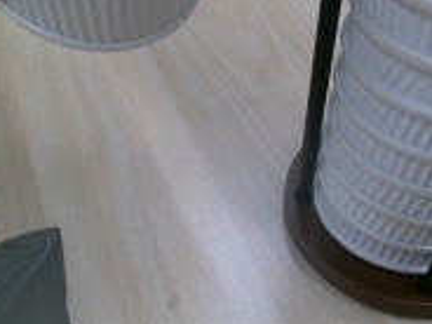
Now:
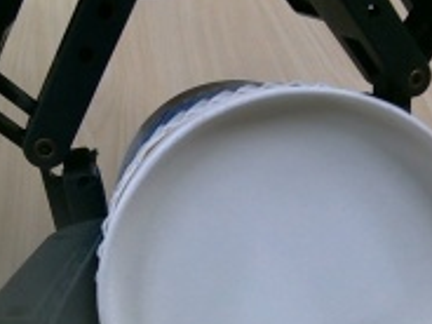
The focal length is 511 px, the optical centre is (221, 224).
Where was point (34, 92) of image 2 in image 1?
out of view
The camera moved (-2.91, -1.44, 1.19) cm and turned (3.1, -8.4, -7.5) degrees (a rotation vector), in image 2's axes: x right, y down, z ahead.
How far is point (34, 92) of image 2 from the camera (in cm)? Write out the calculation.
Same point in image 1: out of view, so can't triangulate
Estimated depth ≈ 32.5 cm
